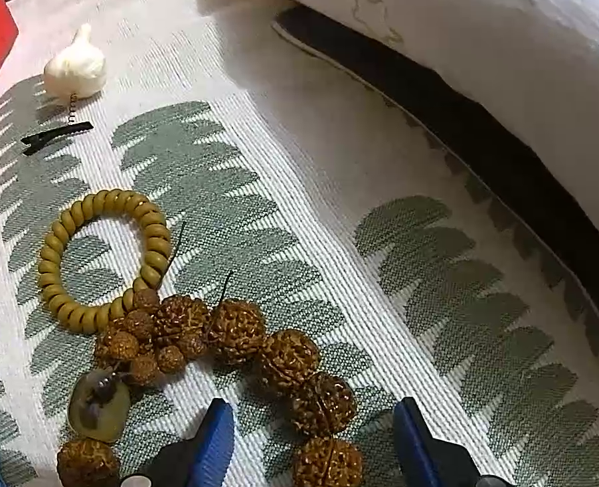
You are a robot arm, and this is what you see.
nearer to lens (the surface at <403, 165> / the white bedcover at <584, 78>) = white bedcover at <584, 78>
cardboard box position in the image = No cardboard box in view.
farther from viewpoint the surface at <486, 18> vs the surface at <297, 172> = surface at <297, 172>
the surface at <15, 262> z-depth (cm) = 14.8
